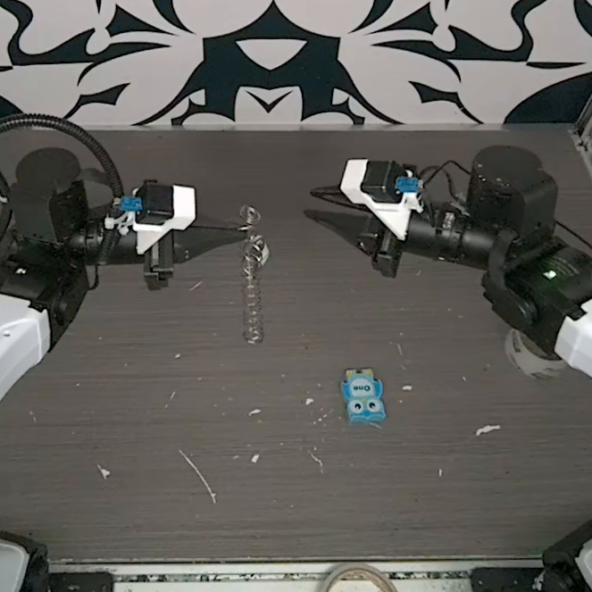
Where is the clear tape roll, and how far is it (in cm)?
(396, 590), 75.8 cm
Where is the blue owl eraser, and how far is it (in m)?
(365, 396), 0.899 m
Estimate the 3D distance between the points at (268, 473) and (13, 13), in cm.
79.1
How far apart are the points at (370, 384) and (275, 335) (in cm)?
14.9
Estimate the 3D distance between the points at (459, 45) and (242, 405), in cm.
69.2
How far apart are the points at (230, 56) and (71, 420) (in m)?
0.63
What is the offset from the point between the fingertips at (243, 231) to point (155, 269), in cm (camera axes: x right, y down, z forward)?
-8.3, 3.3, -5.1
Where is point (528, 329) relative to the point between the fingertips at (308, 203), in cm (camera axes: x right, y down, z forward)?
17.0, 10.5, -13.3
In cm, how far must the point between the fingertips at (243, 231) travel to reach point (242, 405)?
32.8
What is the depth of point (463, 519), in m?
0.82
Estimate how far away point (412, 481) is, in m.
0.85
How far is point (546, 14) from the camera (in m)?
1.09
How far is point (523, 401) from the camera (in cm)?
92.1
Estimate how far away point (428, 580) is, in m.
0.78
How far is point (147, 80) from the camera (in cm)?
118.3
